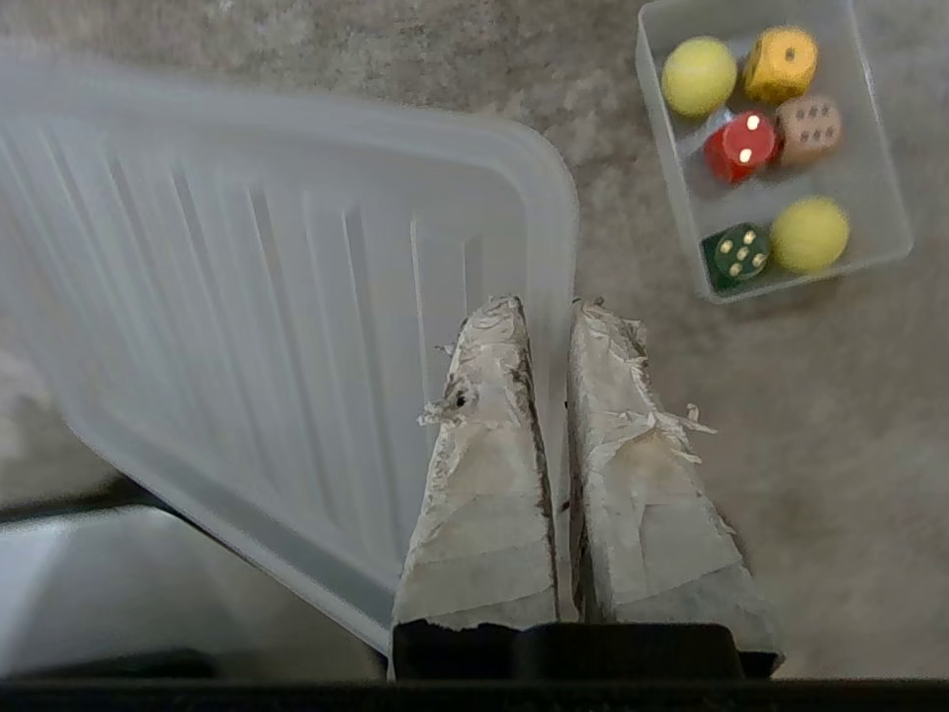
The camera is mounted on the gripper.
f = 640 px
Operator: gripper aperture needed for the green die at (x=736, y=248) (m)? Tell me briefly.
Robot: The green die at (x=736, y=248) has a width of 0.059 metres.
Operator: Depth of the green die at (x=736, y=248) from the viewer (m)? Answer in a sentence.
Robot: The green die at (x=736, y=248) has a depth from the camera of 0.573 metres.
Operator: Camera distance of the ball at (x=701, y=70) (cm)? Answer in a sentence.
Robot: The range from the camera to the ball at (x=701, y=70) is 56.4 centimetres.
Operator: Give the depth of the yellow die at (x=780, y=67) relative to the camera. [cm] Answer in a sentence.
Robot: Relative to the camera, the yellow die at (x=780, y=67) sits at a depth of 56.7 centimetres.
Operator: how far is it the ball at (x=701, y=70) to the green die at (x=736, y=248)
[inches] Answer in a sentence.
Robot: Measured in 3D, the distance from the ball at (x=701, y=70) to the green die at (x=736, y=248) is 6.3 inches.
